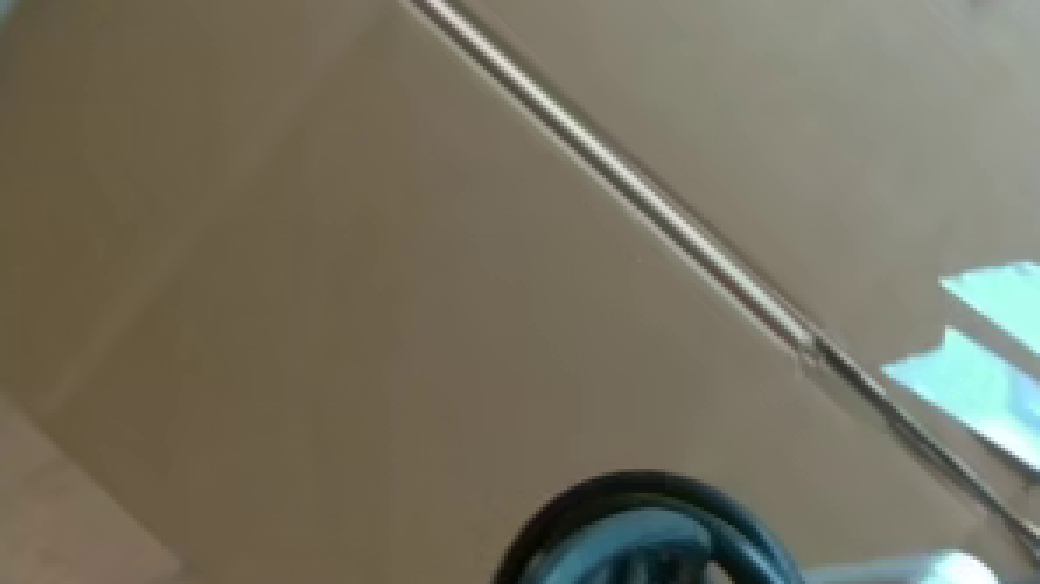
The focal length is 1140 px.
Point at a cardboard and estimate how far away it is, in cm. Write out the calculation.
Position in the image: (246, 232)
Edges: (197, 570), (580, 162)
Apparent size = √((580 − 197)² + (570 − 162)²) = 560 px
Actual size ≈ 41.6 cm
Distance from the camera = focal length × actual size / apparent size = 1140 × 41.6 / 560 = 84.7 cm
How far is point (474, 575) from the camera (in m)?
0.830
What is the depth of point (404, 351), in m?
0.819
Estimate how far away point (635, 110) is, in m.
0.779
